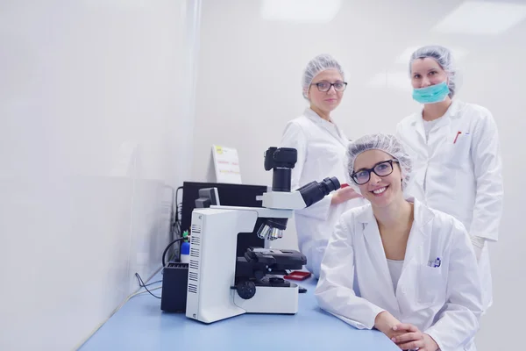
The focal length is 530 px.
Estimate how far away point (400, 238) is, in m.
1.766
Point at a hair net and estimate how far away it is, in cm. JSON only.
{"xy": [384, 146], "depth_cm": 175.9}
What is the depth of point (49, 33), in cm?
111.2
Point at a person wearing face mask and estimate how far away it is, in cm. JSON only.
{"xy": [455, 154], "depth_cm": 221.5}
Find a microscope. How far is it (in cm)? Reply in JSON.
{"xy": [258, 265], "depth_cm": 154.3}
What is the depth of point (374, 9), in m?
2.983
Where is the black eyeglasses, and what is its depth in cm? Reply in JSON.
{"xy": [377, 170], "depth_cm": 175.6}
